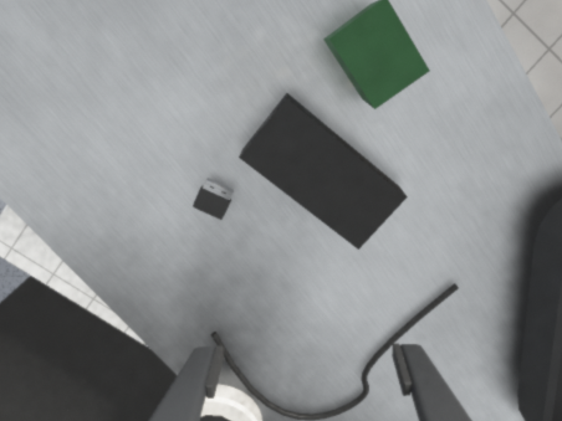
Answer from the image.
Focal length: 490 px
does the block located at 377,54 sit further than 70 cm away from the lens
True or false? False.
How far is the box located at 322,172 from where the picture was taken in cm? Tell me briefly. It's roughly 36 cm from the lens.
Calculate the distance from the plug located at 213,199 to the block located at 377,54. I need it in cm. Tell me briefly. I'd say 17 cm.
